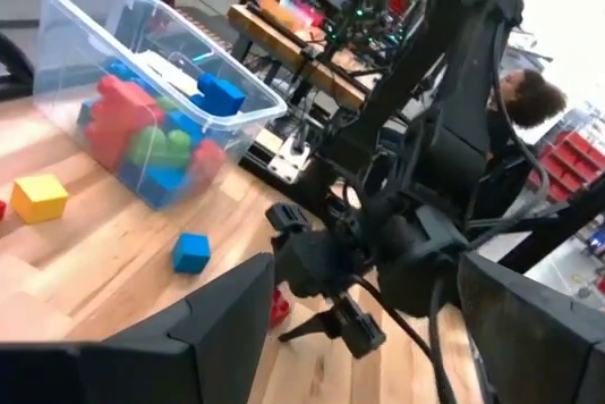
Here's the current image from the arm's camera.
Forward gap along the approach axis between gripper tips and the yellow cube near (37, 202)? 205 mm forward.
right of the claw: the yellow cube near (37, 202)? nope
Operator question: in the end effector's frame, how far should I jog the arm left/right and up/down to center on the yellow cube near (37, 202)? 275 mm left; 50 mm down.
